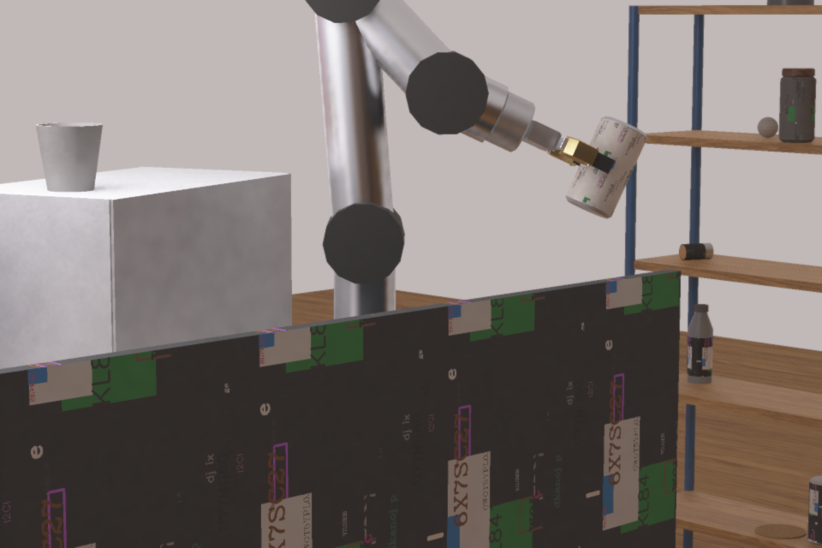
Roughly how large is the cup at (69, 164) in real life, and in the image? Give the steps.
Actual span ~ 8.6 cm
Opposite edges: (69, 122), (69, 192)
Apparent span = 192 - 122 = 70 px
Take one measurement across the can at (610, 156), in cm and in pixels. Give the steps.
Actual span ~ 12.5 cm
Opposite edges: (586, 211), (626, 123)
Apparent span = sqrt((626 - 586)**2 + (211 - 123)**2) = 97 px
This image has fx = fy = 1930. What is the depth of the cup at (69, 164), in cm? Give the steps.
Distance from the camera = focal length * actual span / apparent span = 1930 * 8.6 / 70 = 237.1 cm
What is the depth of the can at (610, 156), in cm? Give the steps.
Distance from the camera = focal length * actual span / apparent span = 1930 * 12.5 / 97 = 248.7 cm
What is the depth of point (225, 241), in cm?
251.5
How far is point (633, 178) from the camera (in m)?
3.832
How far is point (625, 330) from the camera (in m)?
2.424
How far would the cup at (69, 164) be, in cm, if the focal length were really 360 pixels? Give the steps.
Distance from the camera = focal length * actual span / apparent span = 360 * 8.6 / 70 = 44.2 cm
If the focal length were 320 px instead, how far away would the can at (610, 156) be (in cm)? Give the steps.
Distance from the camera = focal length * actual span / apparent span = 320 * 12.5 / 97 = 41.2 cm
